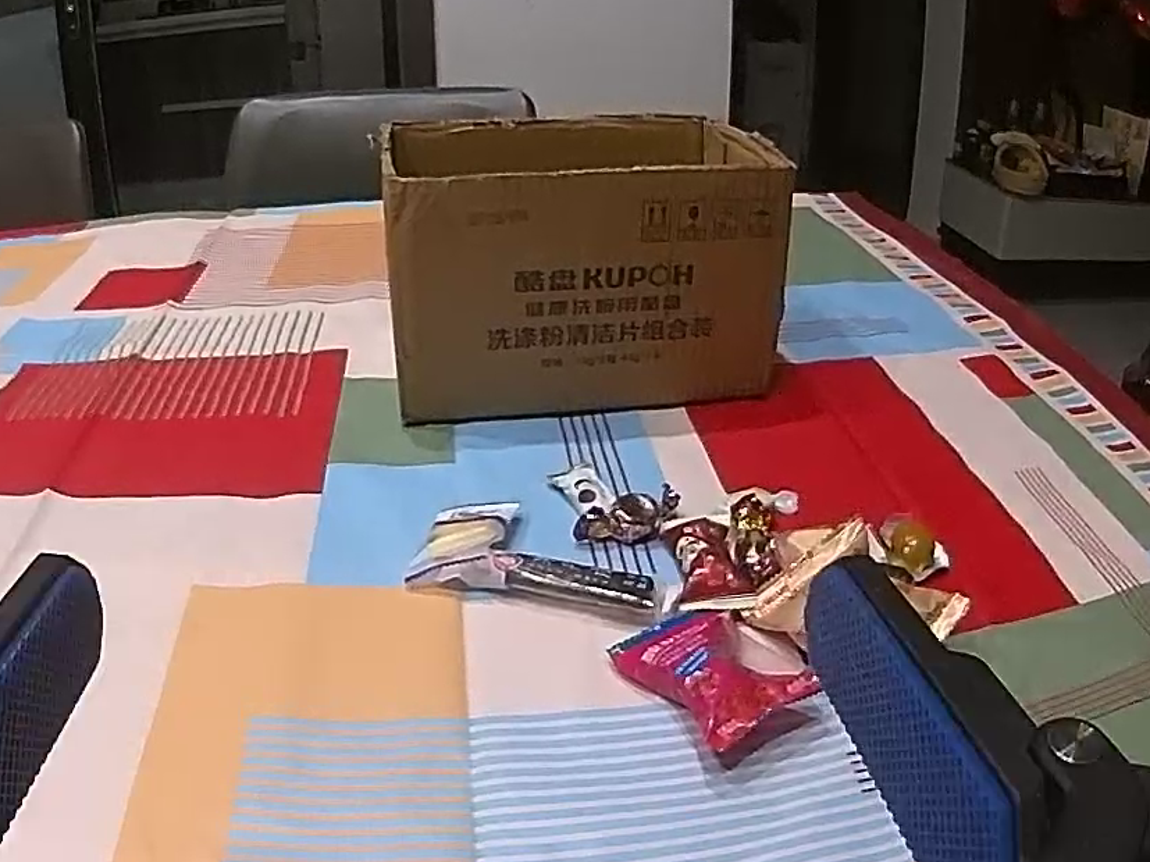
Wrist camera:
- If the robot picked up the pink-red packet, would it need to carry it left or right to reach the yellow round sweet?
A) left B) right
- B)
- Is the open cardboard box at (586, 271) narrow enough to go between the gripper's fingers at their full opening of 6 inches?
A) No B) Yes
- A)
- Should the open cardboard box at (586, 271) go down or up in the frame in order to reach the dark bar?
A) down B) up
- A)
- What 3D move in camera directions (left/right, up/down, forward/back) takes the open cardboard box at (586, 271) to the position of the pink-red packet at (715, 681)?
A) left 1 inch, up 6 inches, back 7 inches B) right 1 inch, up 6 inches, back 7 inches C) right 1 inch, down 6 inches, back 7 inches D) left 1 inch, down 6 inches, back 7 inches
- C)
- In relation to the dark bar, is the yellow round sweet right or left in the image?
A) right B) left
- A)
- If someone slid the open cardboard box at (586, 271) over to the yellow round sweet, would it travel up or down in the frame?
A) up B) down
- B)
